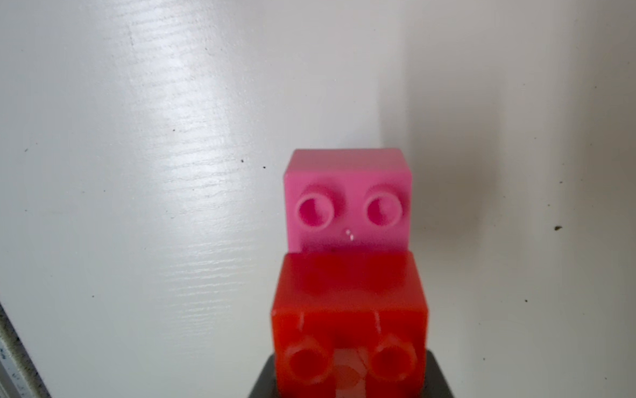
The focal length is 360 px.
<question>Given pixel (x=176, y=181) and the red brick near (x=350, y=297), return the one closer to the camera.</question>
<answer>The red brick near (x=350, y=297)</answer>
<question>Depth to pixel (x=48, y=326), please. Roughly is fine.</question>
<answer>~23 centimetres</answer>
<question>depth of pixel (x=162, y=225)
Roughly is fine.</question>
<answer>~20 centimetres</answer>
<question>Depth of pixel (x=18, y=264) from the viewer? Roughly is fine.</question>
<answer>~22 centimetres</answer>
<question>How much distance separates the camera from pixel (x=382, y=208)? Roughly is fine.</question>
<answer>~9 centimetres</answer>
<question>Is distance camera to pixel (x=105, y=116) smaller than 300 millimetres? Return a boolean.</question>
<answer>True</answer>
